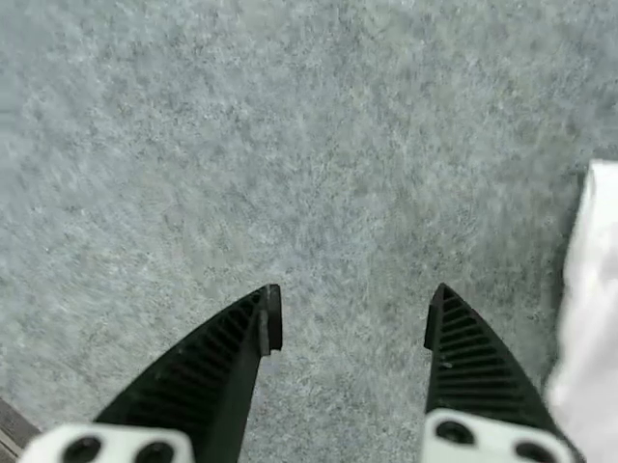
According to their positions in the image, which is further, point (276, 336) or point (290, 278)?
point (290, 278)

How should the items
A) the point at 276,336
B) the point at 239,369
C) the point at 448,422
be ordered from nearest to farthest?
the point at 448,422 < the point at 239,369 < the point at 276,336

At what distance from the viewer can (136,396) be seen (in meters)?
0.09

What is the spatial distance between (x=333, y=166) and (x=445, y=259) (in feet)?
0.23

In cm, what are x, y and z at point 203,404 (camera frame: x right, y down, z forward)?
(-1.8, 3.5, 8.6)

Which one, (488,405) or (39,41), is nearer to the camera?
(488,405)

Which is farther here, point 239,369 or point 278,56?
point 278,56

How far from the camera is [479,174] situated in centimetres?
20.1

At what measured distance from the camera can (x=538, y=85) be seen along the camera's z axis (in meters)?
0.19

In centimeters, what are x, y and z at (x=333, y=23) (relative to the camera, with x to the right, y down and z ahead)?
(1.6, -8.8, 19.1)

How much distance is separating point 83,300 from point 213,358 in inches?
6.01

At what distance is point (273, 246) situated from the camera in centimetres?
21.2

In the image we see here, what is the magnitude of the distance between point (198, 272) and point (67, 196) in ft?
0.24

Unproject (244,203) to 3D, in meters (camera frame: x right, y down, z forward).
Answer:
(-0.025, -0.011, 0.209)

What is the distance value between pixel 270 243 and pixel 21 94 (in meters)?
0.13

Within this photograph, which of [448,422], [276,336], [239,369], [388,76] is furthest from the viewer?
[388,76]

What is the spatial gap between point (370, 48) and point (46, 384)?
0.770 feet

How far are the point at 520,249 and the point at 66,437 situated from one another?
7.77 inches

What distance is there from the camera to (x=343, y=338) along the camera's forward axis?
219mm

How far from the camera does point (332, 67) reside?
7.67 inches

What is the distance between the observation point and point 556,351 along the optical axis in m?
0.22

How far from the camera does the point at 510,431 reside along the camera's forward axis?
0.07 m

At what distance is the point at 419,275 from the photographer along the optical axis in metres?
0.21
